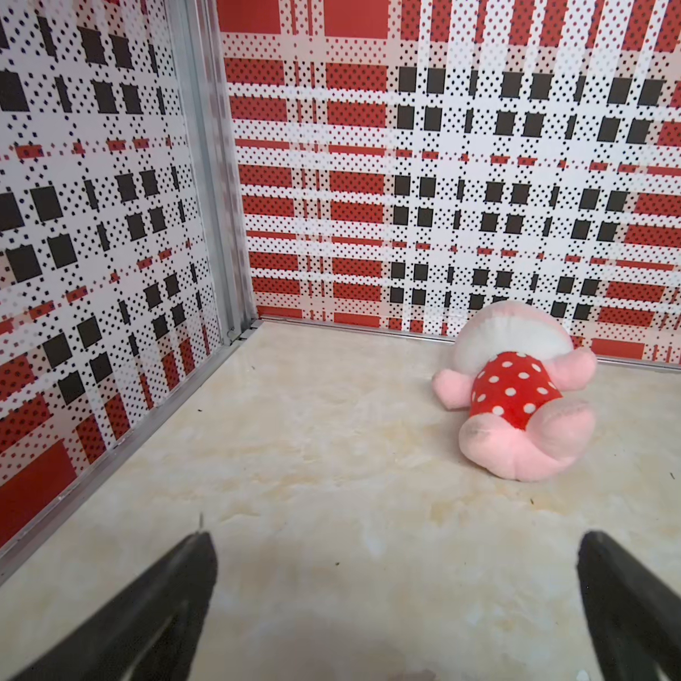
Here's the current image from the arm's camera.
How far away from the fingertips is the pink plush at pixel 514,362 (inches)?
=> Around 9.9 inches to the pink plush at pixel 514,362.
